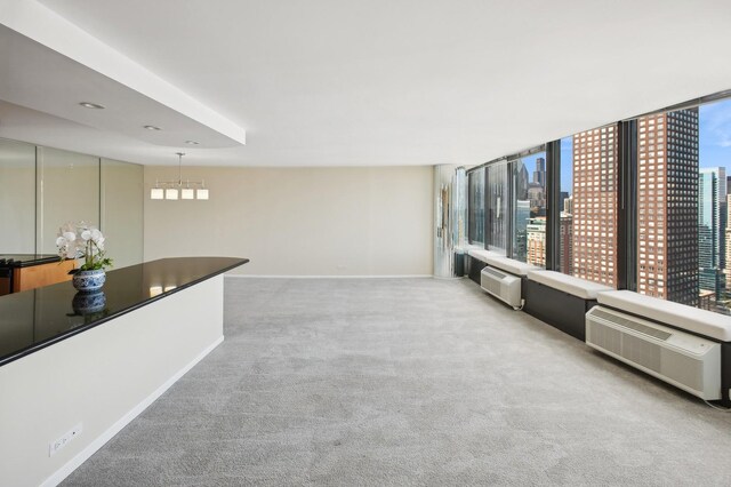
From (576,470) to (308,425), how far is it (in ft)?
5.35

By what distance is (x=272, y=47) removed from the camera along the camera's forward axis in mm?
2547

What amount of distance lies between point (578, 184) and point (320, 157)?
4.49 meters

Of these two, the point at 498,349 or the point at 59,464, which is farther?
the point at 498,349

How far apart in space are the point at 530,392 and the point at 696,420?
107cm

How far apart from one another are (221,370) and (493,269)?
4.99 metres

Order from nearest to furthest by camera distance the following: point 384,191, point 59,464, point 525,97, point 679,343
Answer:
point 59,464
point 679,343
point 525,97
point 384,191

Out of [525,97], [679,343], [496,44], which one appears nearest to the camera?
[496,44]

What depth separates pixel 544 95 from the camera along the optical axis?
3.50 metres

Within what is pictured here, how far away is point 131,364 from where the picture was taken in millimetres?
2746

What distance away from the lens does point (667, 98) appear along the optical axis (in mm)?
3471

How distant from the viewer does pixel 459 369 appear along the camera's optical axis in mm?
3543

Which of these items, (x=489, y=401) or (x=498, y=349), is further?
(x=498, y=349)

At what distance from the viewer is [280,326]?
4.98 m

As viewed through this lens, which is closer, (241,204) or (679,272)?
(679,272)

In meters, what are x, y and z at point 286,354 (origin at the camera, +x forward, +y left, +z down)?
(3.92, 0.82, 1.16)

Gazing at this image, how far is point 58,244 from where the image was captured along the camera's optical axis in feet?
8.21

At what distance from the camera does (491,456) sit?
2232 mm

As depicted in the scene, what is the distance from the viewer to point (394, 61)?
2.76 metres

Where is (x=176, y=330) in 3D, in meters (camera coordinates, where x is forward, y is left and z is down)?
(3.40, 1.70, 0.79)

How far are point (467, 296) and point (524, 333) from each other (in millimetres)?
2192

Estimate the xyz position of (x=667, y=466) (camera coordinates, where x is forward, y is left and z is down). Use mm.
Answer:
(2145, -1717, 1269)

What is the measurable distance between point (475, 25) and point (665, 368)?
3.04 meters
